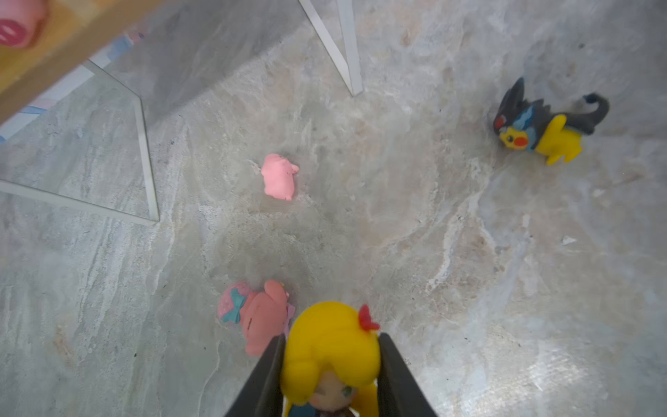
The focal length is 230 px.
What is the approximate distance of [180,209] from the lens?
0.286 meters

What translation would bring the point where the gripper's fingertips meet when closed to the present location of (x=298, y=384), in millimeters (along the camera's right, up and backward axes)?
(-9, 0, 22)

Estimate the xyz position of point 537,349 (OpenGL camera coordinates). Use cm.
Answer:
(15.4, -9.4, -17.1)

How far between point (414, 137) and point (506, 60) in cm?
11.0

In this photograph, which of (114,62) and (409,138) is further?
(114,62)

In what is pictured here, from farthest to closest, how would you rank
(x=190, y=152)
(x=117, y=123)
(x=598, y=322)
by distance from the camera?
(x=117, y=123), (x=190, y=152), (x=598, y=322)

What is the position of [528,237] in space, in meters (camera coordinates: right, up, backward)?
(0.162, -0.019, -0.189)

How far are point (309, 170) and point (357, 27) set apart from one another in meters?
0.176

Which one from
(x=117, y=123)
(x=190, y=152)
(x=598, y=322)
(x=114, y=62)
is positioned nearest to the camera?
(x=598, y=322)

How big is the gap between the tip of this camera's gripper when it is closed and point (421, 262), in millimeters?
137

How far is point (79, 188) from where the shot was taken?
0.345 meters

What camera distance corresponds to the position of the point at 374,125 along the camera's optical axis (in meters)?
0.245

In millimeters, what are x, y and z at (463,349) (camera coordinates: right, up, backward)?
(106, -101, -183)

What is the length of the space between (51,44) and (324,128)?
19.9 centimetres

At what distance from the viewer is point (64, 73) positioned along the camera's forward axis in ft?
0.448

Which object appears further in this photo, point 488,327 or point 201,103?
point 201,103

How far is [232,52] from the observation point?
32.4cm

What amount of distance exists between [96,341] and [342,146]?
1.175 ft

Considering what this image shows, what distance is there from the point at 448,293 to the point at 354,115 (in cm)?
18.7

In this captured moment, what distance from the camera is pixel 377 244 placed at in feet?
0.713

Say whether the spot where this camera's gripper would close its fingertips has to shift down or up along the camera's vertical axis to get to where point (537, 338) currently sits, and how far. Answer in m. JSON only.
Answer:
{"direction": "down", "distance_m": 0.038}

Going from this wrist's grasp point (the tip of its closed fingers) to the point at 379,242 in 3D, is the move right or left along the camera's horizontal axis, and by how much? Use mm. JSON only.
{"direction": "right", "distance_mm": 47}

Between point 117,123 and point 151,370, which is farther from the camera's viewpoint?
point 117,123

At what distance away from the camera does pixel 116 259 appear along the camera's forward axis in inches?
11.64

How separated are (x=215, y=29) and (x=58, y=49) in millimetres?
274

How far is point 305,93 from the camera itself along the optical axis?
0.908ft

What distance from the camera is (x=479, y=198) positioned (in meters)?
0.204
